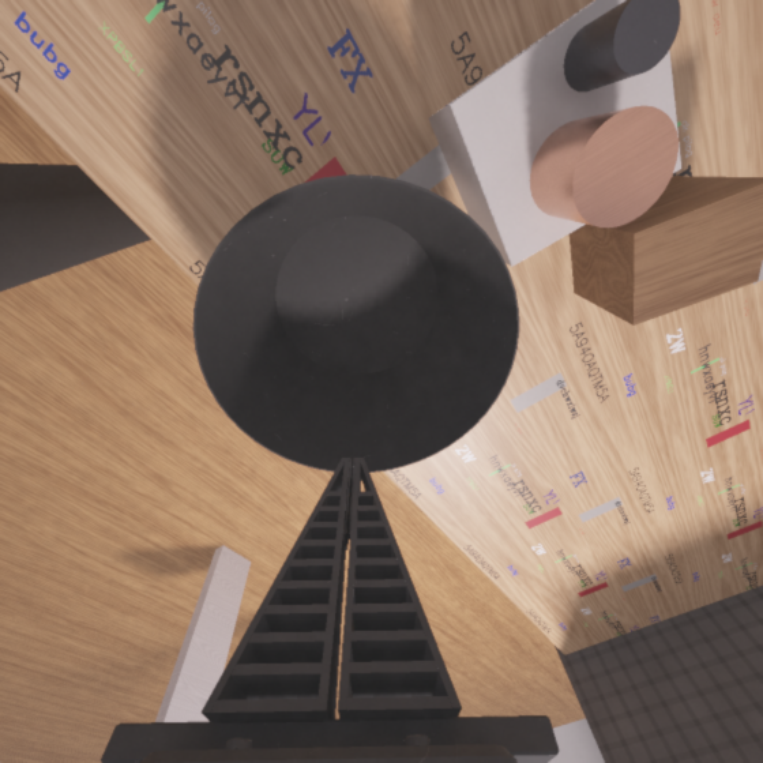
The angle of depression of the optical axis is 59°.
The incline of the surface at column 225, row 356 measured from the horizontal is 81°.
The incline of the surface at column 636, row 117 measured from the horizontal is 0°.
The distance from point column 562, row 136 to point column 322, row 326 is 186 mm.
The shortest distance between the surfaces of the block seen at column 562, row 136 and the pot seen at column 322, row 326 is 17 mm.
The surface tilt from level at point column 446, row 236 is 73°.
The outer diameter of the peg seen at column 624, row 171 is 45 mm.
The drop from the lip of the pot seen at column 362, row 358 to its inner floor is 91 mm.
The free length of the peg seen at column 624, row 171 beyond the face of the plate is 42 mm.
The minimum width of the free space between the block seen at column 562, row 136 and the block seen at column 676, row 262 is 13 mm.
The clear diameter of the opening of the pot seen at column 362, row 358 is 170 mm.
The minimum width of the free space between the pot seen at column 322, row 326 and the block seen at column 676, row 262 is 77 mm.
